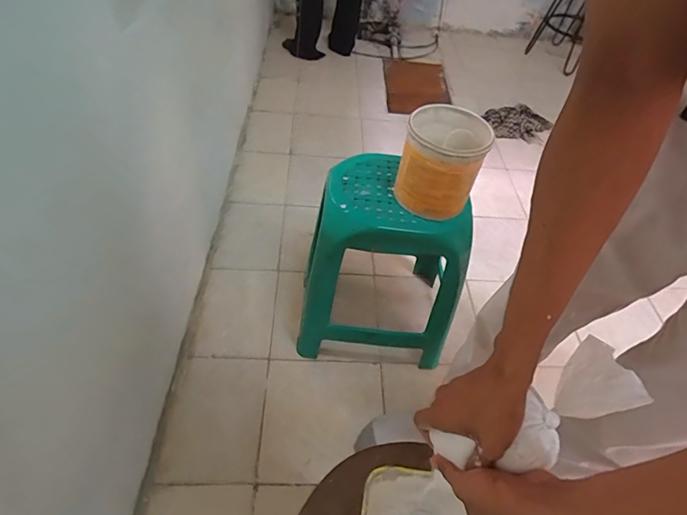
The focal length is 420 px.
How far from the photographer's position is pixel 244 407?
3.489 feet

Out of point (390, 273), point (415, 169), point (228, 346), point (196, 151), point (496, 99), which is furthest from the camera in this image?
point (496, 99)

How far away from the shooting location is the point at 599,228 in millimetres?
351

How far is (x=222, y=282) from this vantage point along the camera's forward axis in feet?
4.304

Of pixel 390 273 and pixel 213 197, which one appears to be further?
pixel 213 197

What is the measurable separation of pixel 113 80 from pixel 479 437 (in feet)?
3.275

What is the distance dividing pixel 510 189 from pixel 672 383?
1400 millimetres

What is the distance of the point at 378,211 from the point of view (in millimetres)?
858

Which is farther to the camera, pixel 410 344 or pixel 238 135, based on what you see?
pixel 238 135

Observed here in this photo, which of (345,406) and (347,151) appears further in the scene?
(347,151)

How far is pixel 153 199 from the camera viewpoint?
1.527m

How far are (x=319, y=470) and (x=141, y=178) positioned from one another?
1.060m

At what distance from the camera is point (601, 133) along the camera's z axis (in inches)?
12.73

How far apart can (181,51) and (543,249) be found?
1123 mm

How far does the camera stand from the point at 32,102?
0.782 m

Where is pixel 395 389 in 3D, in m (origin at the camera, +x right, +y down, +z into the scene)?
(0.135, 0.345, 1.103)

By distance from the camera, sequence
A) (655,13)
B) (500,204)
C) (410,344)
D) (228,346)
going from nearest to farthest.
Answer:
(655,13) < (410,344) < (228,346) < (500,204)

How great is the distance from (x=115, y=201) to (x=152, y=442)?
0.770m

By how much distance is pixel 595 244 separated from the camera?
0.359m

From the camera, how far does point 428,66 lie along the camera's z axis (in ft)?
8.129

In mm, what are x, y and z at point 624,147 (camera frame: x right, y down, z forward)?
(219, -86, 331)

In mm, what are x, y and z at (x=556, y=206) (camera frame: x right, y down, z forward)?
(178, -43, 353)

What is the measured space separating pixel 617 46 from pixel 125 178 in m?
1.370
